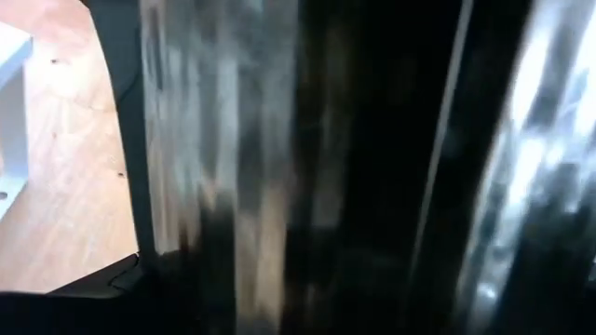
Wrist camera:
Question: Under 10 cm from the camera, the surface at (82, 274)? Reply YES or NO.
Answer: NO.

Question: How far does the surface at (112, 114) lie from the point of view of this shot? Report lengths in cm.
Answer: Somewhere near 30.6 cm.

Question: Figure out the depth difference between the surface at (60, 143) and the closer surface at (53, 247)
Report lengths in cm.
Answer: by 4.4 cm

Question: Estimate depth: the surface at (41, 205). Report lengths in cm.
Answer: That's 22.8 cm.

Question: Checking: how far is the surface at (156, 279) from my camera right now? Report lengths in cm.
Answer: Depth: 6.8 cm.

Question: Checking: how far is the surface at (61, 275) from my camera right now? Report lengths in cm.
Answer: Roughly 21.1 cm.

